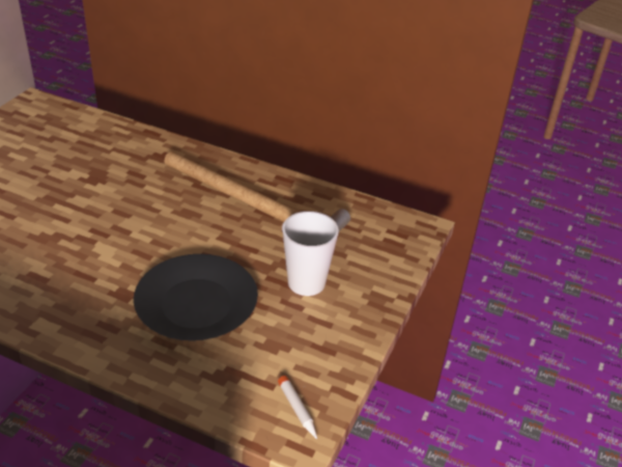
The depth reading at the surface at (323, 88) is 1.5 m.
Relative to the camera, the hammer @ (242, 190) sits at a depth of 1.3 m.
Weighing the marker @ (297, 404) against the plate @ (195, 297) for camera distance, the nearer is the marker.
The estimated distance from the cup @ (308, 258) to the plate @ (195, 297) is 0.2 m.
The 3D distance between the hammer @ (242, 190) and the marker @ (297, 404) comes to 0.4 m.
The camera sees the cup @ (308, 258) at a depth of 1.1 m.
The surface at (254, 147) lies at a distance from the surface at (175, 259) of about 0.6 m.
